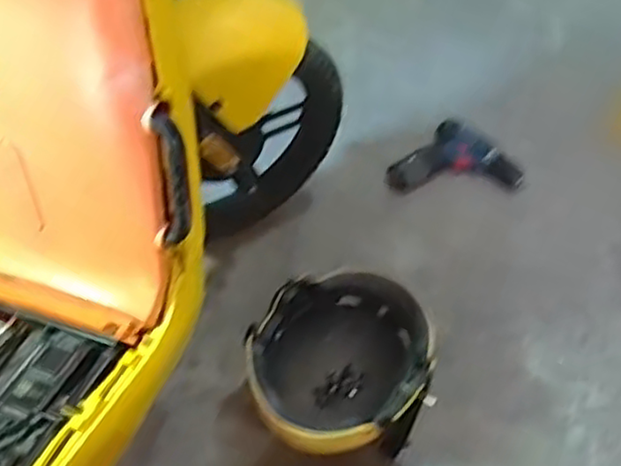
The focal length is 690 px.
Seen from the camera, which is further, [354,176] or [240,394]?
[354,176]

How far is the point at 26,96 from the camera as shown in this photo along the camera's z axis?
0.648 metres

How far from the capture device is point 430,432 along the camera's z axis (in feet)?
3.019

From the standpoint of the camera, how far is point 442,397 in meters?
0.955

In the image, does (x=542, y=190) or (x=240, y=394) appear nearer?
(x=240, y=394)

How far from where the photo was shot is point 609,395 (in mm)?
954

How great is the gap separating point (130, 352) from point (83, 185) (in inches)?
6.94

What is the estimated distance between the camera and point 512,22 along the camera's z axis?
1507 millimetres

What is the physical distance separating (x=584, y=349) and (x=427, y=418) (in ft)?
0.874

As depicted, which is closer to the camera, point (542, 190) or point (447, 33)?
point (542, 190)

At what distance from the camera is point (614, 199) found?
1149 millimetres

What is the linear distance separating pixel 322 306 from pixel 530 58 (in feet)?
2.662

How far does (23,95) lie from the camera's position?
0.651m

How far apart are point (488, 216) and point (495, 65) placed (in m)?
0.417

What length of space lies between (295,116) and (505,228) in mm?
400

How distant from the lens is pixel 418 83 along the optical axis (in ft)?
4.483

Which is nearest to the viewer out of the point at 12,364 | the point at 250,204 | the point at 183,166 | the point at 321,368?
the point at 183,166

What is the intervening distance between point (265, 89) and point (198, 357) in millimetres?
391

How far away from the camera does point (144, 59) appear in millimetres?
607

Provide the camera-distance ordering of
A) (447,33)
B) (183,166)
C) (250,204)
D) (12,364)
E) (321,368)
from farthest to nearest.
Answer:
(447,33), (250,204), (321,368), (12,364), (183,166)

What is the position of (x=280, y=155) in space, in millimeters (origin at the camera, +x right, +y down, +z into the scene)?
(-48, -123, 1102)

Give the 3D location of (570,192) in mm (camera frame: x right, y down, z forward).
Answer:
(445, -69, 1174)

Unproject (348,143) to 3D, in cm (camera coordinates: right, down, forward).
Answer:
(6.8, -15.9, 122.8)
